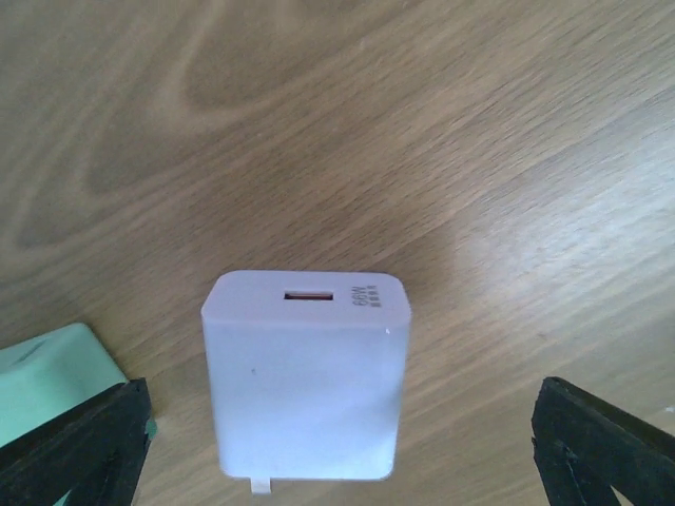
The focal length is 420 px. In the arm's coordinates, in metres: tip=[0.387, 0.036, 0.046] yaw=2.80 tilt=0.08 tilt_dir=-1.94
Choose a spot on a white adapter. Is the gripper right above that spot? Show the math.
White adapter: at (306, 347)
Where the gripper would land: (339, 390)
Error right in the image ~ -0.008 m
Error up in the image ~ 0.013 m
Image right, in the arm's axes = (cos(yaw), sin(yaw)) = (cos(2.80), sin(2.80)) = (-0.942, 0.335)
Image up, in the arm's axes = (-sin(yaw), cos(yaw)) = (-0.335, -0.942)
Move = error right * image right + error up * image up = -0.008 * (-0.942, 0.335) + 0.013 * (-0.335, -0.942) = (0.003, -0.015) m
Target = tip + move = (0.387, 0.036) + (0.003, -0.015) = (0.390, 0.021) m
Length of the move = sqrt(0.003**2 + (-0.015)**2) = 0.015 m
Lined up (within 0.02 m)? 0.015 < 0.02, so yes
